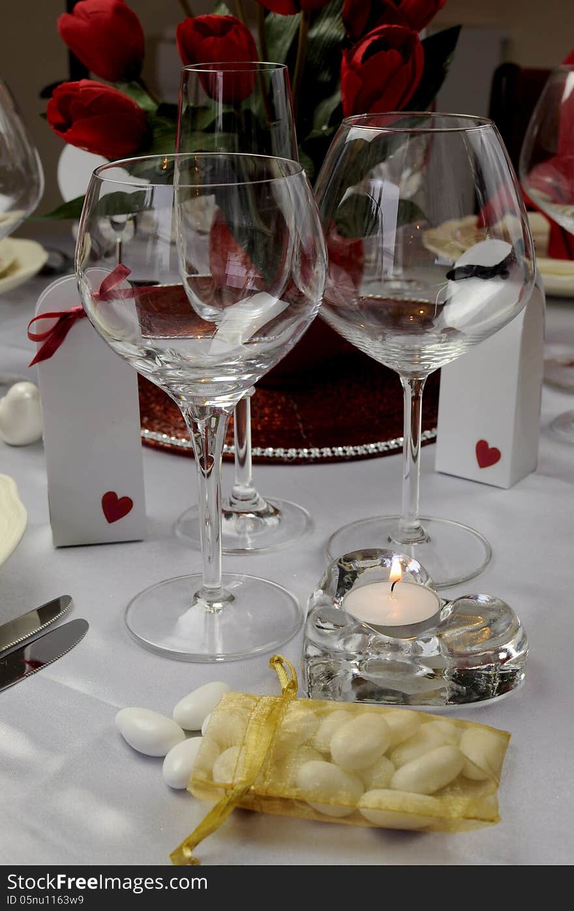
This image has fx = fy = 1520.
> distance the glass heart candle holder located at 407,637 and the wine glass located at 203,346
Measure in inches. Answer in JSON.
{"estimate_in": 5.4}
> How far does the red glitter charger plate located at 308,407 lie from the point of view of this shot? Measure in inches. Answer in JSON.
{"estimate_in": 34.4}
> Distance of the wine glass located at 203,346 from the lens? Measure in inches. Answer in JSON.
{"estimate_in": 23.4}
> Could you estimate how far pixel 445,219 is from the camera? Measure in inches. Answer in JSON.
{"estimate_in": 25.6}
